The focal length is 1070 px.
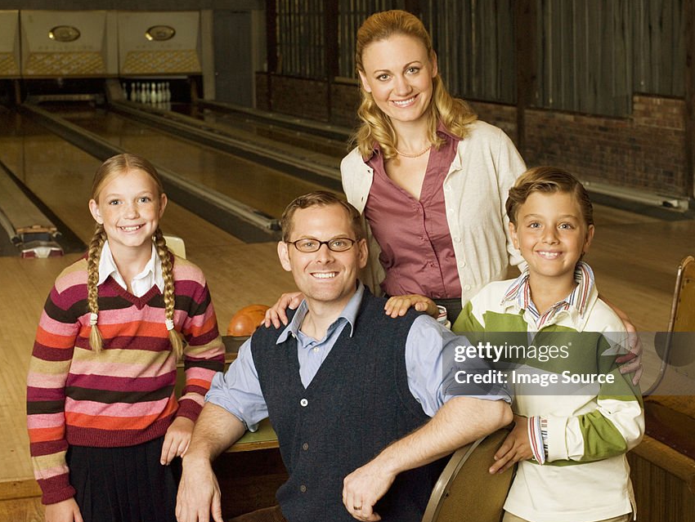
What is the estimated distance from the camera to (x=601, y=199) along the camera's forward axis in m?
7.58

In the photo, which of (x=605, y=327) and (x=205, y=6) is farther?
(x=205, y=6)

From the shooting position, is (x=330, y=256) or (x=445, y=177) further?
(x=445, y=177)

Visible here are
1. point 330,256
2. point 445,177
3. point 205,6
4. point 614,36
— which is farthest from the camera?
point 205,6

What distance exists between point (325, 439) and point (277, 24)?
14310 millimetres

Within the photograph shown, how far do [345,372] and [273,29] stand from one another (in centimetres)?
1432

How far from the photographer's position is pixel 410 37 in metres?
2.12

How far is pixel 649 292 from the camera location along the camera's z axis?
492cm

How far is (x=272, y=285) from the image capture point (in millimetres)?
5220

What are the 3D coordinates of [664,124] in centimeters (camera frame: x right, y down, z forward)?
(234, -101, 785)

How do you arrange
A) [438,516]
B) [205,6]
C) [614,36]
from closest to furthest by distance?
[438,516], [614,36], [205,6]

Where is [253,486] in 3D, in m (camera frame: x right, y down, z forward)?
(-0.22, 0.53, 2.52)

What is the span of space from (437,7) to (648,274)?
6.53 meters

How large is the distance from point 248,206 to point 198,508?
5.75 m

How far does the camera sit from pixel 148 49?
15.5 m

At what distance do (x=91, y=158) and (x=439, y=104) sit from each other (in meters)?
8.37

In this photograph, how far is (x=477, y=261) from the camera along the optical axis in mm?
2233

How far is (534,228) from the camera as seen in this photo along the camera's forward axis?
177cm

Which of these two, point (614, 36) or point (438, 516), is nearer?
point (438, 516)

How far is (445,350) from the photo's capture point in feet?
5.65

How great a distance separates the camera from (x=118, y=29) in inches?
601

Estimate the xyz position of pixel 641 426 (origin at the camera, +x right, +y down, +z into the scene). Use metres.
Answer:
(0.46, 0.26, 1.67)

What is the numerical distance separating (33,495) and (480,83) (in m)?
8.27
